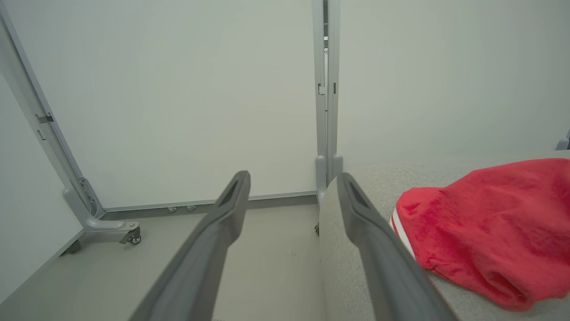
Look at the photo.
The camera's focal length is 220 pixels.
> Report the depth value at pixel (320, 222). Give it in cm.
52.7
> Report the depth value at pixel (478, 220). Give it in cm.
23.2
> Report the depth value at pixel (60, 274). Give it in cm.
72.7
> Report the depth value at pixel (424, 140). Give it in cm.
81.8
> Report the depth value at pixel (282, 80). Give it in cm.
73.4
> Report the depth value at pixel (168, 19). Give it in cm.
65.0
